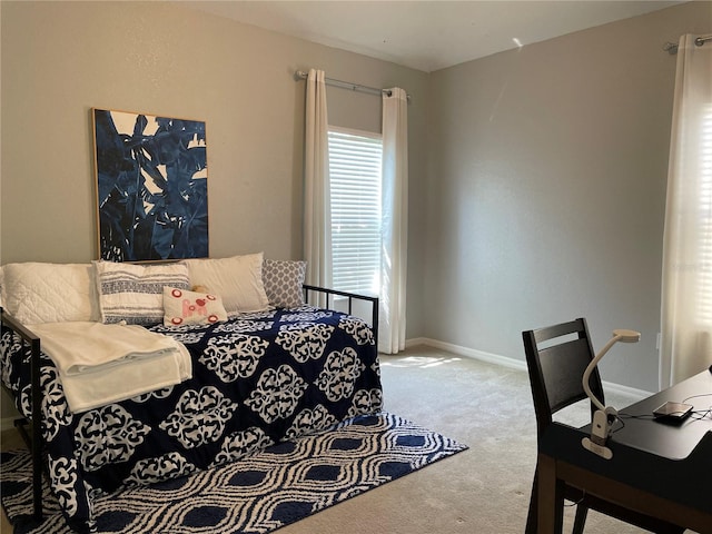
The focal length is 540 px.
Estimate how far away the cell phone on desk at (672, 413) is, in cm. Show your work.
Endpoints: (654, 410), (691, 413)
True span ~ 9.5 cm
Span in the image = sqrt((691 - 654)**2 + (413 - 410)**2) = 37 px
Distance = focal length * true span / span in the image = 540 * 9.5 / 37 = 138.6 cm
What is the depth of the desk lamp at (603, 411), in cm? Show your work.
Endpoints: (620, 329), (591, 452)
True span ~ 26.3 cm
Span in the image = sqrt((620 - 591)**2 + (452 - 329)**2) = 126 px
Distance = focal length * true span / span in the image = 540 * 26.3 / 126 = 112.7 cm
